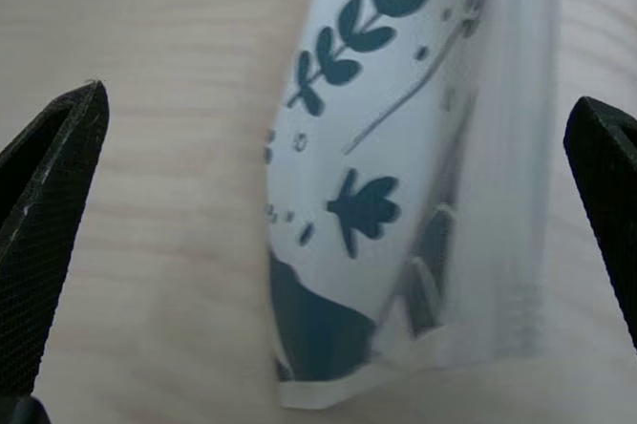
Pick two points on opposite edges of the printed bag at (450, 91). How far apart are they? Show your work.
True span ≈ 8.0 cm
Opposite edges: (282, 93), (553, 91)
Apparent span = √((553 - 282)² + (93 - 91)²) = 271 px
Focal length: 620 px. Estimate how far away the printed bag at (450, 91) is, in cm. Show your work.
Distance from the camera = focal length · true span / apparent span = 620 · 8.0 / 271 = 18.3 cm
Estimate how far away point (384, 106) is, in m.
0.185
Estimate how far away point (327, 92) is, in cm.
18.8
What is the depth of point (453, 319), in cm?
15.0
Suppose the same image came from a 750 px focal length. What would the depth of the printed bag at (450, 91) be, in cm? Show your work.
Distance from the camera = focal length · true span / apparent span = 750 · 8.0 / 271 = 22.1 cm
